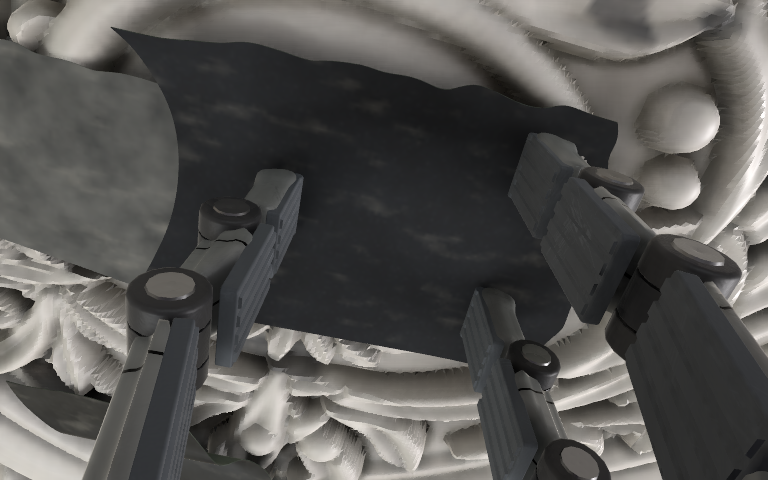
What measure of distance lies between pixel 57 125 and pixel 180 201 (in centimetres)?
4.0

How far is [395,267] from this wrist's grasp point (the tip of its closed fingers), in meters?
0.027

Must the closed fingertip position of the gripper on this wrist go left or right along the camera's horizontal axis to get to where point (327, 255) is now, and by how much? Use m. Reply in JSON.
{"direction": "left", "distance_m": 0.022}

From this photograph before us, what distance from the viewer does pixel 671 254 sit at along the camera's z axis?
86mm

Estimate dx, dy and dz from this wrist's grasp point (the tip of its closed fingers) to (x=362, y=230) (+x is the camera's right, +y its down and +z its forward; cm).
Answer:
(-1.0, -0.7, 2.0)

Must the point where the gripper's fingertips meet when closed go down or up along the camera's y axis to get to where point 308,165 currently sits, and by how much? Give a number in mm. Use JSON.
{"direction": "up", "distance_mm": 26}

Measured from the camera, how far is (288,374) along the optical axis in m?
0.198

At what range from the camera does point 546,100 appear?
0.482 feet

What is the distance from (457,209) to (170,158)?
0.090m

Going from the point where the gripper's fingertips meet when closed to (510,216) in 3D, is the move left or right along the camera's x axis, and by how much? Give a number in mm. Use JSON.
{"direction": "right", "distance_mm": 37}

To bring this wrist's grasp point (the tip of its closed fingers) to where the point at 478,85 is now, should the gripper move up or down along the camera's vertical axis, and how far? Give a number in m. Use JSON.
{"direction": "up", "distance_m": 0.046}

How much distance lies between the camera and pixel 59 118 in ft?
0.494

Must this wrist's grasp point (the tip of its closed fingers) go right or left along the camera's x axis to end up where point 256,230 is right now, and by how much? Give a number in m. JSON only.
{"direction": "left", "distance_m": 0.033}

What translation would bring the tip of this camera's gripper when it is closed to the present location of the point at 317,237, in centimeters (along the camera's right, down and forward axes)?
(-2.5, -0.4, 2.2)

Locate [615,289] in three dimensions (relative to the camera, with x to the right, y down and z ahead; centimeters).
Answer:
(4.3, 0.9, 9.7)

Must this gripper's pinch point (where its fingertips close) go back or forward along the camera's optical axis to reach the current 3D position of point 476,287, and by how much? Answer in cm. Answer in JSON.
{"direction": "forward", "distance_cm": 2.7}

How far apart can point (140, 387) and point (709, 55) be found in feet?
0.544

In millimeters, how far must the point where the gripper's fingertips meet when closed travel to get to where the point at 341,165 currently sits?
33

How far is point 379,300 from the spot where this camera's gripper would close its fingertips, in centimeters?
3.7

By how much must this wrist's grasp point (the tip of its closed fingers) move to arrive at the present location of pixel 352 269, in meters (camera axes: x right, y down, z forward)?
(-0.014, 0.006, 0.027)
